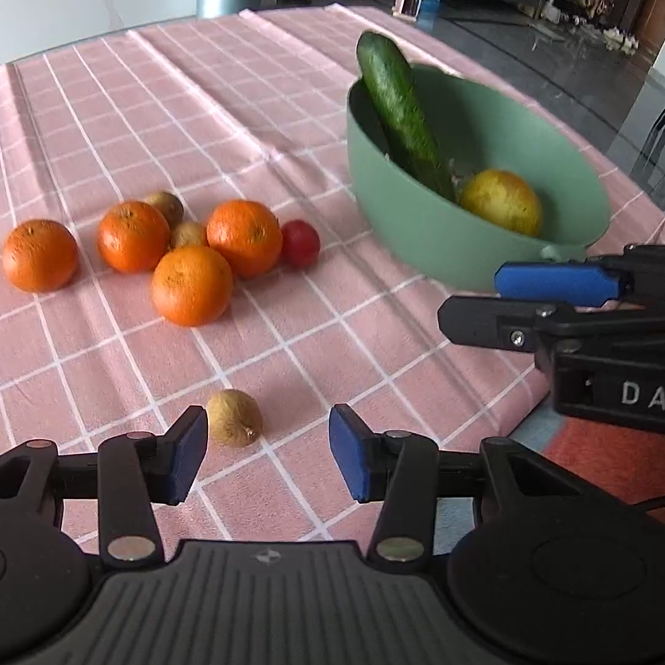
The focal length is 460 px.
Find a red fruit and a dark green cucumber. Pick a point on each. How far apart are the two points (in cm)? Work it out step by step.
Red fruit: at (300, 241), depth ≈ 27.3 cm
Dark green cucumber: at (386, 72), depth ≈ 26.9 cm
Gap across the image ≈ 13.0 cm
Depth gap = 27.3 − 26.9 = 0.4 cm
Distance = √(gap across the image² + depth gap²) = √(13.0² + 0.4²) = 13.0 cm
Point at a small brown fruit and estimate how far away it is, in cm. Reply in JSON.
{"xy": [235, 424], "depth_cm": 20.8}
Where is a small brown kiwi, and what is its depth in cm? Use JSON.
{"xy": [188, 233], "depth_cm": 26.3}
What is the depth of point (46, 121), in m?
0.367
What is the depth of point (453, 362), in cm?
25.8
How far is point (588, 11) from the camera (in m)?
3.125
